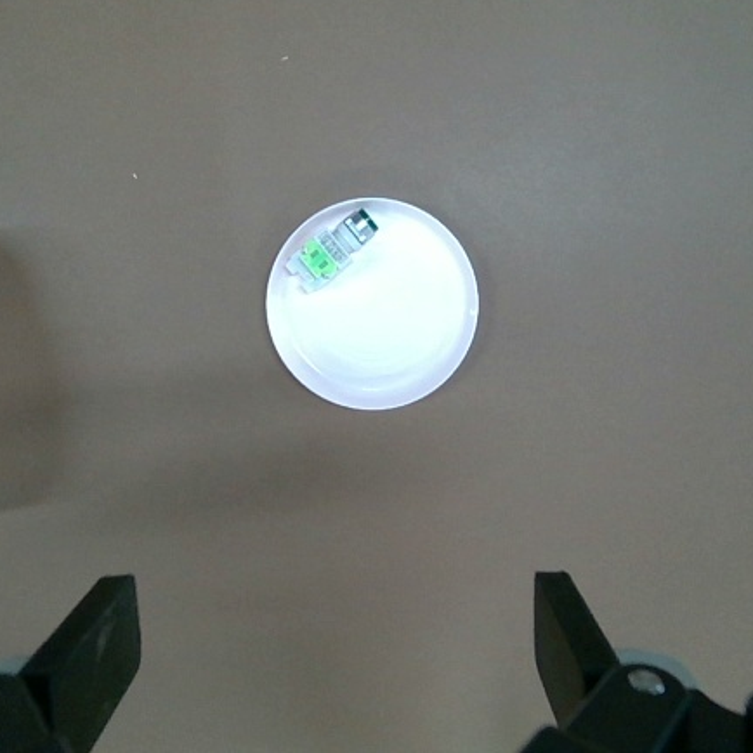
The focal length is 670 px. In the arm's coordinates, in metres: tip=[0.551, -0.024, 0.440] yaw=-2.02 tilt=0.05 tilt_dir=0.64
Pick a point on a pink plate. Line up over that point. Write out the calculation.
Pink plate: pixel (386, 346)
Where the gripper would land: (384, 359)
Offset right in the picture ≈ 0.002 m
Offset up in the picture ≈ 0.012 m
Picture right, in the arm's axes = (cos(yaw), sin(yaw)) = (cos(-2.02), sin(-2.02)) = (-0.434, -0.901)
Picture up, in the arm's axes = (-sin(yaw), cos(yaw)) = (0.901, -0.434)
Move = offset right × picture right + offset up × picture up = 0.002 × (-0.434, -0.901) + 0.012 × (0.901, -0.434) = (0.010, -0.007) m
New position = tip + move = (0.551, -0.024) + (0.010, -0.007) = (0.561, -0.031) m
Distance to move = √(0.010² + (-0.007)²) = 0.012 m
Lined up already (within 0.02 m)? 0.012 < 0.02, so yes
